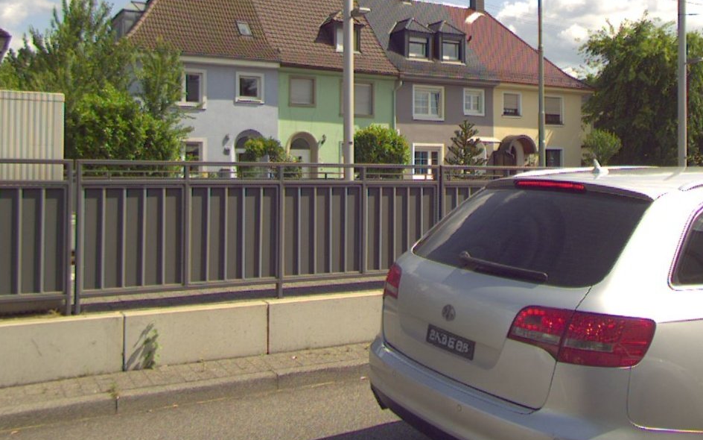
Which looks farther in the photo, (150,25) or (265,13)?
(265,13)

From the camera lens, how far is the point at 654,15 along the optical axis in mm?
39569

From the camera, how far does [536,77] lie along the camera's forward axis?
116 ft

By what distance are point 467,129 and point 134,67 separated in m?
15.3

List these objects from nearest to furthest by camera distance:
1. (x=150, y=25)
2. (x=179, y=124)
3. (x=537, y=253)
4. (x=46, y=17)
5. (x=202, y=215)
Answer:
(x=537, y=253) < (x=202, y=215) < (x=179, y=124) < (x=46, y=17) < (x=150, y=25)

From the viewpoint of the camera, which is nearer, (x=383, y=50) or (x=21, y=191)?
(x=21, y=191)

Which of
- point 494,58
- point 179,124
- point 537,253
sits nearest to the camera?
point 537,253

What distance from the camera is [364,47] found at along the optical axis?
36083mm

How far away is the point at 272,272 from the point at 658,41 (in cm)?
3886

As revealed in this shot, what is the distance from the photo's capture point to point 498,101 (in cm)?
3900

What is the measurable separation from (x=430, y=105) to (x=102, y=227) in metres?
33.6

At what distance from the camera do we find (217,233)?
17.2ft

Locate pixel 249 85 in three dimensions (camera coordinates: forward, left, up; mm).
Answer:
(33479, 4655, 5916)

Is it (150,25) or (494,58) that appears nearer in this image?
(150,25)

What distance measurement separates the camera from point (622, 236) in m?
2.65

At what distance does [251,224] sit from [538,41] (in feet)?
107

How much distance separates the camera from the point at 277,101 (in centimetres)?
3308

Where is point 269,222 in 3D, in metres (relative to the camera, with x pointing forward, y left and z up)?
(5.45, 0.60, -0.01)

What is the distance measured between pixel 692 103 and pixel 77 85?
30.9 metres

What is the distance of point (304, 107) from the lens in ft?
110

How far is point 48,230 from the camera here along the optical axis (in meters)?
4.78

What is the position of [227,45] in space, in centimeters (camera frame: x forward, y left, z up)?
(3151, 535, 724)

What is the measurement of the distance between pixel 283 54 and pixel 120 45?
23.4ft
